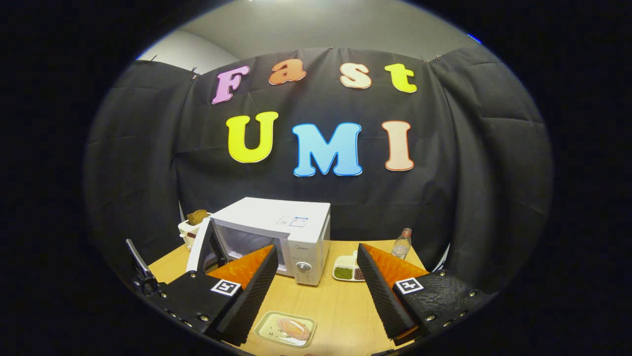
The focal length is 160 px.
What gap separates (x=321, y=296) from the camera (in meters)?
0.353

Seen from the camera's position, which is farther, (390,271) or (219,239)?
(219,239)

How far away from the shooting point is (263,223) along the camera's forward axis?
427 mm

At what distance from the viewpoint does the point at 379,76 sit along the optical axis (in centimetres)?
67.1

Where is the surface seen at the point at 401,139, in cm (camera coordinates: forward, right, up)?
(70.8, 44.0, 24.5)

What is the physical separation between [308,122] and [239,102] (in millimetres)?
452

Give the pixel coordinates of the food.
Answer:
(293,328)

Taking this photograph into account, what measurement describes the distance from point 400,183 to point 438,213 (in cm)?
34.1

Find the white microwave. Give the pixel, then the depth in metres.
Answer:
(276, 233), 0.385 metres

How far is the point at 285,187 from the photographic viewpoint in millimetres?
794

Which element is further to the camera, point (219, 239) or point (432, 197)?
point (432, 197)

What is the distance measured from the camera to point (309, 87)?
2.309 feet

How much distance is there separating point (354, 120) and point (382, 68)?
484 mm

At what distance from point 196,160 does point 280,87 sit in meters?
0.731

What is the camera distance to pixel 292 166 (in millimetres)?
774

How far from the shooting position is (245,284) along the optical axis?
0.072 m

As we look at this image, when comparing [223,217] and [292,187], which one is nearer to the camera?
[223,217]

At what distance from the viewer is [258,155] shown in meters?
0.767

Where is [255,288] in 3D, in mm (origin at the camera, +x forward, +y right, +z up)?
(73, -39, -78)
